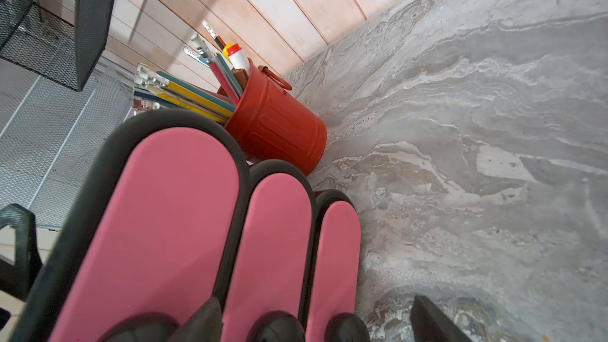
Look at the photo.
Which way is the round black knob at [275, 339] from the gripper, left or right? Answer in JSON. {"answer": "left"}
Estimate the camera's range to the round black knob at [275, 339]. Measure in meters. Answer in JSON. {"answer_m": 0.112}
